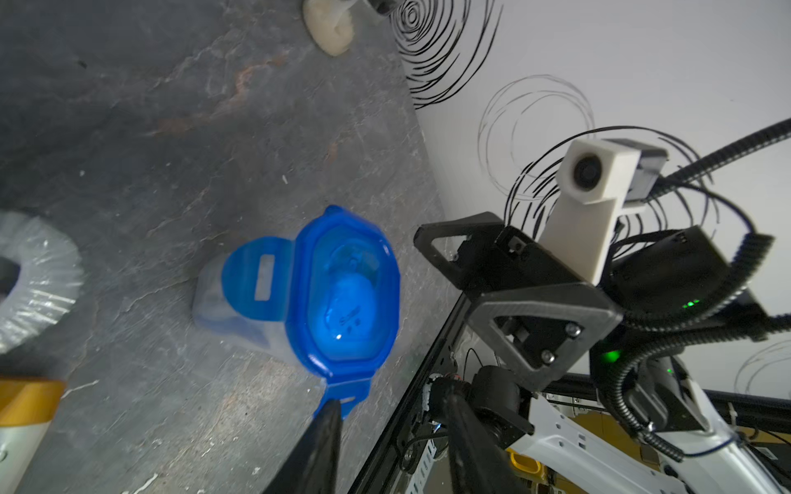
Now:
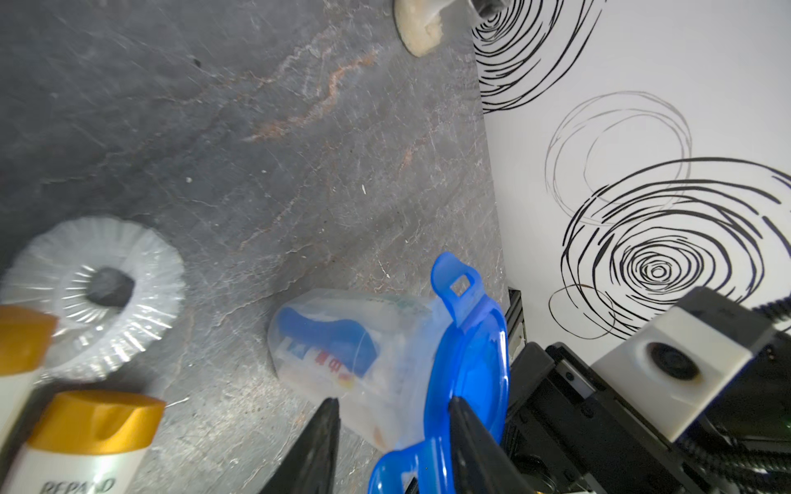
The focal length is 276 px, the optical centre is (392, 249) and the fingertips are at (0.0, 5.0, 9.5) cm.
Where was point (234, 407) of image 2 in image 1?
[152, 389]
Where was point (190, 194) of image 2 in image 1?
[85, 187]
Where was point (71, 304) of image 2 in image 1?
out of view
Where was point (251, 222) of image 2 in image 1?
[158, 211]
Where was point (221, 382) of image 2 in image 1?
[135, 365]
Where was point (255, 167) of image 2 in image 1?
[157, 161]
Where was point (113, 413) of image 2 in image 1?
[1, 388]
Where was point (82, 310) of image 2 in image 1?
out of view
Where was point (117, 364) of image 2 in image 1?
[7, 346]
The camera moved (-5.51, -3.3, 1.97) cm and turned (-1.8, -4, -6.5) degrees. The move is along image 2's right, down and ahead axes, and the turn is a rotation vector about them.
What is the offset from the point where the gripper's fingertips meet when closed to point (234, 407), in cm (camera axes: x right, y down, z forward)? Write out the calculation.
Match in image 1: (152, 389)
Lens distortion: small
With the camera's turn undone = (152, 389) rotated by (1.8, 4, 6.5) degrees = (174, 346)
Parallax in y = 346 − 407 = -61 px
Pixels from centre = 346 − 249 = 97 px
Depth = (focal length × move down − pixels from centre × move ahead) / parallax = (276 × (-3.3) − 97 × 1.97) / (-61) = (-910.8 − 191.09) / (-61) = -1101.89 / (-61) = 18.1 cm
Right of the camera ≈ -10.4 cm
Down from the camera ≈ 9.7 cm
From the fingertips = (right, down, depth) − fingertips = (-10.4, 9.7, 18.1) − (0.0, 5.0, 9.5) = (-10.4, 4.7, 8.6) cm
If I closed now, would that point be between the fingertips? no
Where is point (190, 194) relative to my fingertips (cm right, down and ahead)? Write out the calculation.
Match in image 1: (85, 187)
Lens distortion: small
With the camera's turn undone = (85, 187) rotated by (1.8, 4, 6.5) degrees = (131, 151)
Parallax in x = 131 − 190 = -59 px
Pixels from centre = 131 − 392 = -261 px
Depth = (focal length × move right − pixels from centre × move ahead) / parallax = (276 × (-5.51) − (-261) × 1.97) / (-59) = (-1520.76 − (-514.17)) / (-59) = -1006.59 / (-59) = 17.1 cm
Right of the camera ≈ -12.5 cm
Down from the camera ≈ -3.2 cm
From the fingertips = (right, down, depth) − fingertips = (-12.5, -3.2, 17.1) − (0.0, 5.0, 9.5) = (-12.5, -8.2, 7.6) cm
If I closed now, would that point be between the fingertips? no
